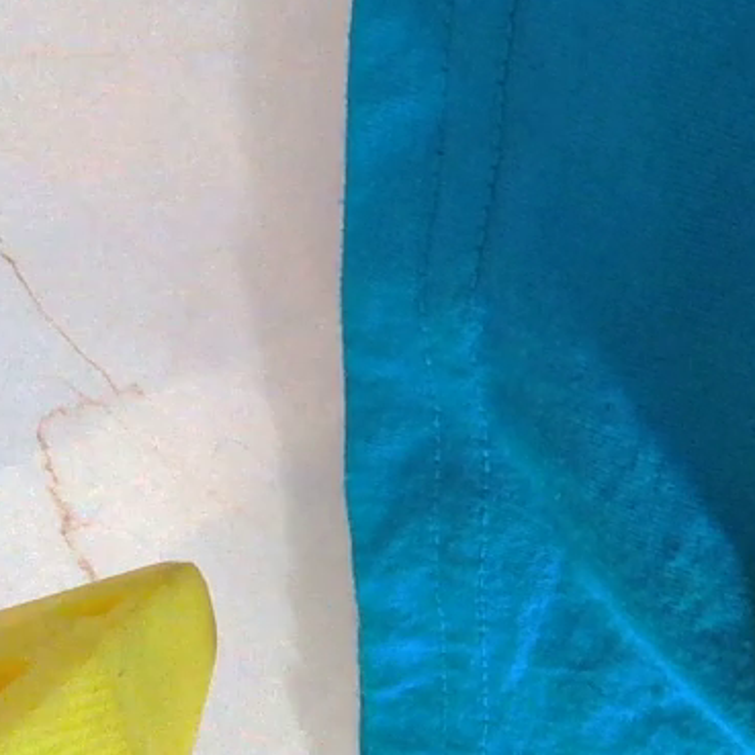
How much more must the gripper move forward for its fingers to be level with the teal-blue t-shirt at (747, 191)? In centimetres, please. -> Approx. 1.1 centimeters.
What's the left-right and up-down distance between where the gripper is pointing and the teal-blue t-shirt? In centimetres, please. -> Right: 2.4 centimeters, up: 4.7 centimeters.
